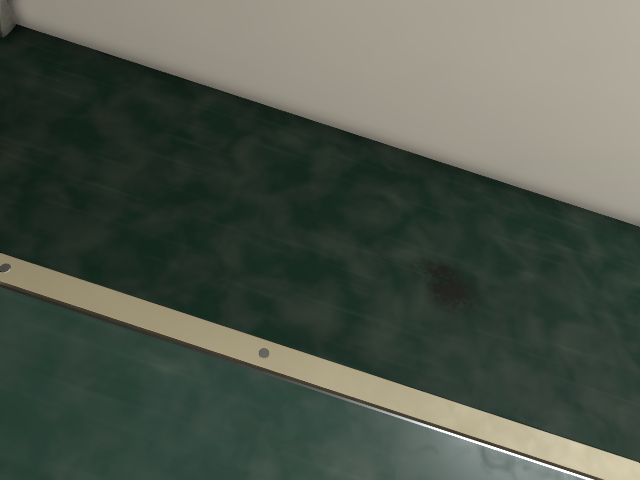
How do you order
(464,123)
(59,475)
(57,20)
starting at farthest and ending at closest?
(57,20), (464,123), (59,475)

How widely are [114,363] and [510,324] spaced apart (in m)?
0.43

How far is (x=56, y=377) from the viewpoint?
1.617 ft

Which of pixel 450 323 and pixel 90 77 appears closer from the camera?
pixel 450 323

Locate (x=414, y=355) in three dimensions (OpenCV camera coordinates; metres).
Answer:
(0.101, 0.124, 0.559)

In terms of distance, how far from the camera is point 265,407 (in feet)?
1.67

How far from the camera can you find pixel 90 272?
549mm

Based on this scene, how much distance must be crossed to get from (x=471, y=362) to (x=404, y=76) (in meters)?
0.34

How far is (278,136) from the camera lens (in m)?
0.68

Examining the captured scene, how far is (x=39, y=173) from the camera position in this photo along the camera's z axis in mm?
599

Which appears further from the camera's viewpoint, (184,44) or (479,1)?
(184,44)

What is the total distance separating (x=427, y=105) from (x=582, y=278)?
28.7cm

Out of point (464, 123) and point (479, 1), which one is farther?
point (464, 123)

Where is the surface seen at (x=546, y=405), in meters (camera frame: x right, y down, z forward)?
(0.241, 0.176, 0.555)

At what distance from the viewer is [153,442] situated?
478 mm

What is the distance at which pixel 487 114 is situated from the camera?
629mm

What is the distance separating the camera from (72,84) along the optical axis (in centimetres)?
67.3

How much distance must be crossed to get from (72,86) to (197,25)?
0.18 metres

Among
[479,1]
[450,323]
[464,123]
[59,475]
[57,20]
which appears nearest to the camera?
[59,475]

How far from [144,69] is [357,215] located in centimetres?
35.4

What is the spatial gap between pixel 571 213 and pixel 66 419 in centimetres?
64.1

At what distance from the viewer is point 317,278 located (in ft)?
1.93

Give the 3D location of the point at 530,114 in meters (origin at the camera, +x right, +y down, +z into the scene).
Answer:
(0.247, -0.147, 0.613)
